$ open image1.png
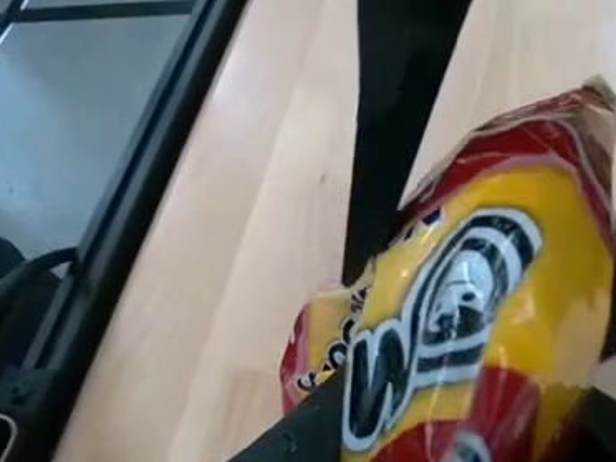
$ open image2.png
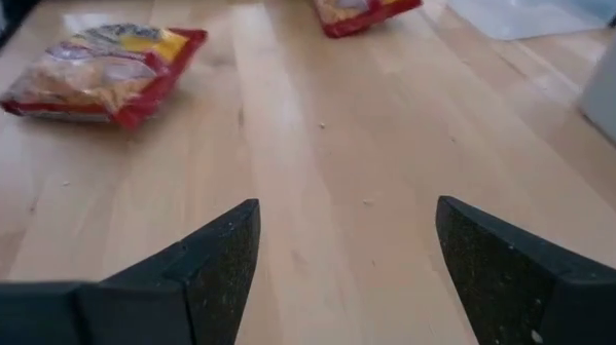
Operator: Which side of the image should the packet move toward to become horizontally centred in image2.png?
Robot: right
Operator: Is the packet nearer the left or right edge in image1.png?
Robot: right
